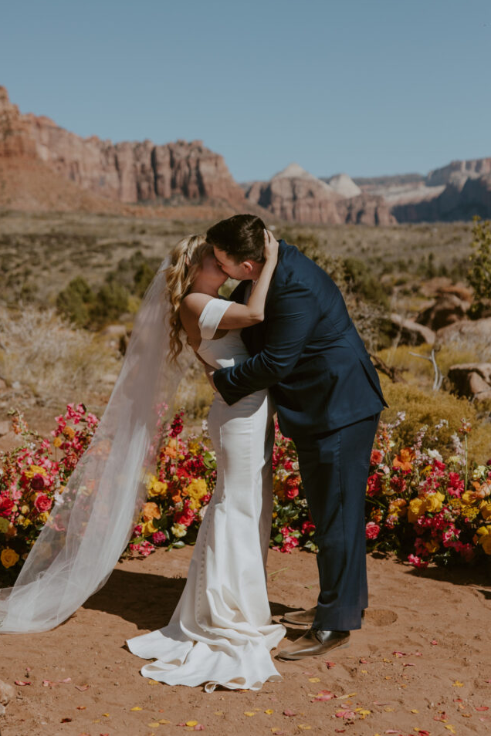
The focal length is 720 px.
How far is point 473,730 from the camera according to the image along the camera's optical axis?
9.28ft

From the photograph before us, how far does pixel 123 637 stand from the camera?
389 cm

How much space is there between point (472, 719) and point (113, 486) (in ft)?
7.01

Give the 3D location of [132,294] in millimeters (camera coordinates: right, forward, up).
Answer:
(-3320, 21216, 2165)

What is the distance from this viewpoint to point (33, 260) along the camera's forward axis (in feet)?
106

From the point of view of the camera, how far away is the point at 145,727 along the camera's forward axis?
290 centimetres

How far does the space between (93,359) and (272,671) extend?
7816 mm

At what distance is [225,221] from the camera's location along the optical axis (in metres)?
3.27

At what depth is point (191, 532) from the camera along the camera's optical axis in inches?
215

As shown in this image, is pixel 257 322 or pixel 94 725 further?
pixel 257 322

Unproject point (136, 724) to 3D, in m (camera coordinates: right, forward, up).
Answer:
(-0.44, 2.92, -1.44)

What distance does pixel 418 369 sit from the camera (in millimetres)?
10762

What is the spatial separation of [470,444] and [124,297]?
12.5 meters

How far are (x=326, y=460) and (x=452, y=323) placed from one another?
1015 cm

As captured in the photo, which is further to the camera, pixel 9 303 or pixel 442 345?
pixel 9 303

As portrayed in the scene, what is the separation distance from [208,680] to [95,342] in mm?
9481

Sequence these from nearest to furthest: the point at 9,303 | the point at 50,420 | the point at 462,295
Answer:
1. the point at 50,420
2. the point at 462,295
3. the point at 9,303

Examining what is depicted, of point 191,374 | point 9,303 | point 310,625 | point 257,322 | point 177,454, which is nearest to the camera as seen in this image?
point 257,322

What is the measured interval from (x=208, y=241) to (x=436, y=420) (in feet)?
13.0

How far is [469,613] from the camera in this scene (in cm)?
421

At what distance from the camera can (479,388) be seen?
8607mm

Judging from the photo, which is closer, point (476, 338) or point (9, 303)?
point (476, 338)

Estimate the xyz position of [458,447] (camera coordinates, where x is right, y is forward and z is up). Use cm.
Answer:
(147, 502, -55)
